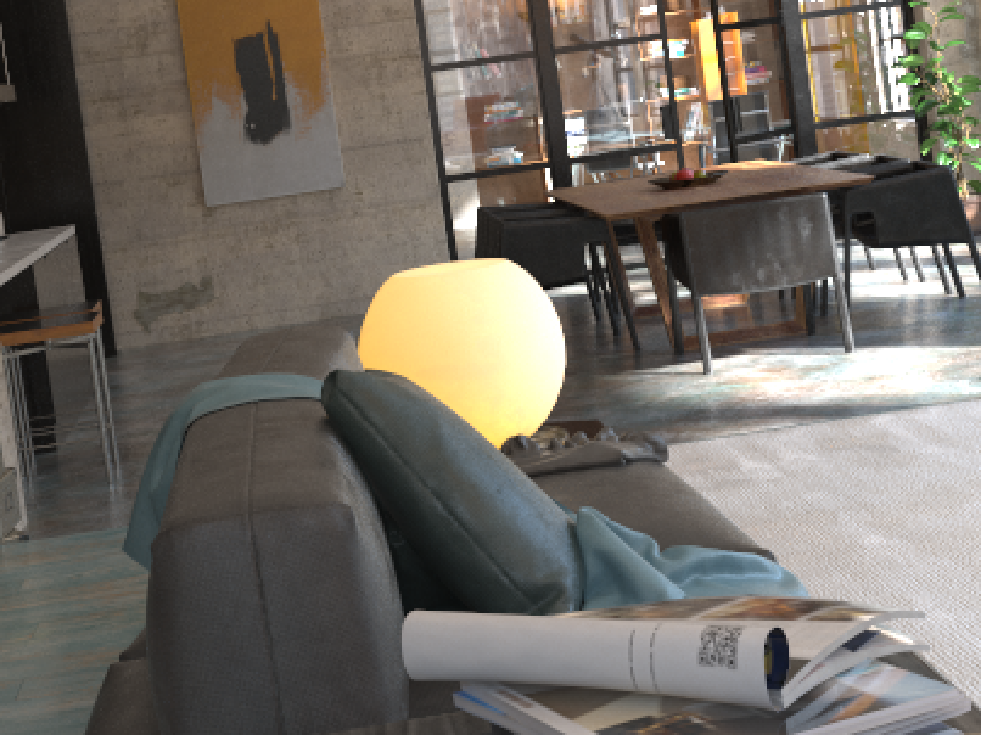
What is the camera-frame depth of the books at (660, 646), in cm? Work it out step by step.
Edges: (404, 616), (919, 616)
True size across the line of sight ≈ 40.8 cm
Apparent size = 919 - 404 = 515 px
Focal length ≈ 2160 px
Depth = focal length * true size / apparent size = 2160 * 40.8 / 515 = 171.1 cm
